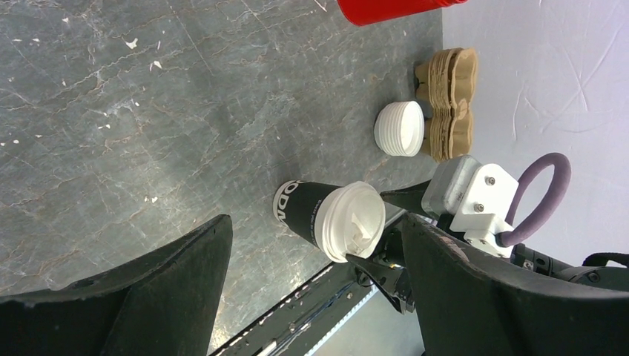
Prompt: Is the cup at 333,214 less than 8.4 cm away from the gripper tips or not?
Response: No

